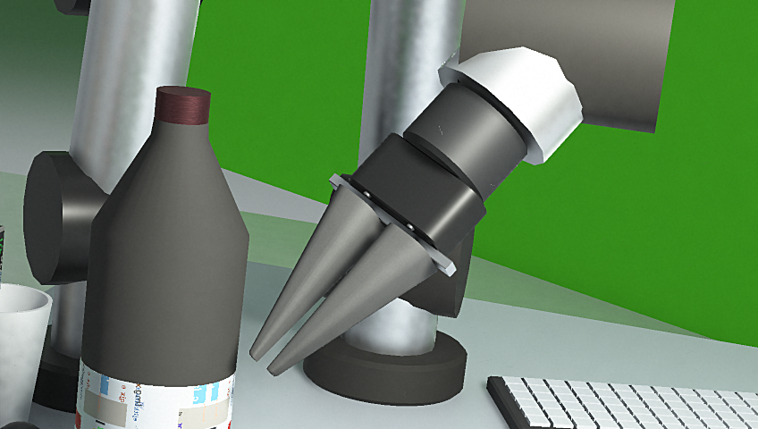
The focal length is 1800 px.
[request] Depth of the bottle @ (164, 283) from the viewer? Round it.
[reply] 1.0 metres
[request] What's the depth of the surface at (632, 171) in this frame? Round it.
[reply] 5.2 metres
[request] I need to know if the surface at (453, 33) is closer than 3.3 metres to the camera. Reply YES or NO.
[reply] YES
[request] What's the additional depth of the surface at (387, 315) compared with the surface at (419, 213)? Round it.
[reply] 0.5 metres
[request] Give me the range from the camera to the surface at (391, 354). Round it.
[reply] 1.5 metres
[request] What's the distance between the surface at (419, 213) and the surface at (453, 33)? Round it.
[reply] 0.4 metres
